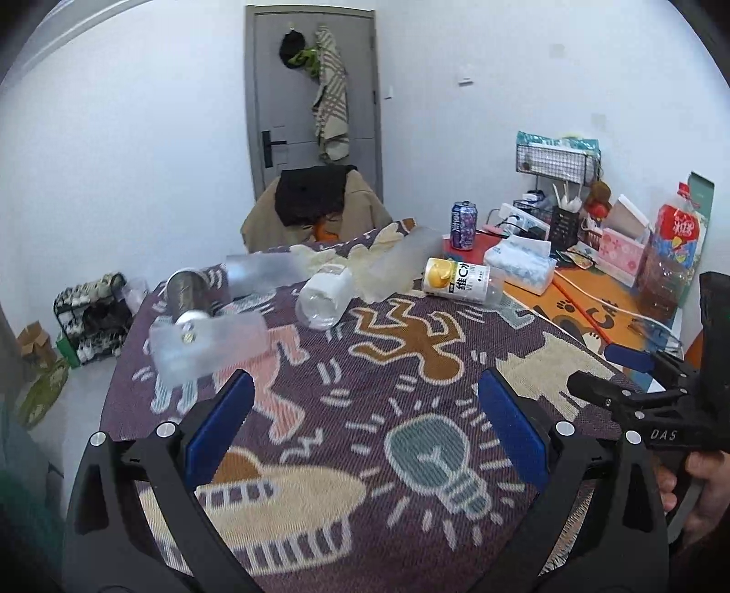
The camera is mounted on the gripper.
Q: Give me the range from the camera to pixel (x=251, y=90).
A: Approximately 1.253 metres
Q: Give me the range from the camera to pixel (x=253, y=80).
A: Approximately 1.223 metres
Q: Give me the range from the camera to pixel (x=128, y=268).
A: Approximately 1.352 metres
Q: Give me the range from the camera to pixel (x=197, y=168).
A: Approximately 1.340 metres
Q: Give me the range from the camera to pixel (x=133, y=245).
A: Approximately 1.317 metres
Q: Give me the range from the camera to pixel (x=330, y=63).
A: Approximately 1.264 metres
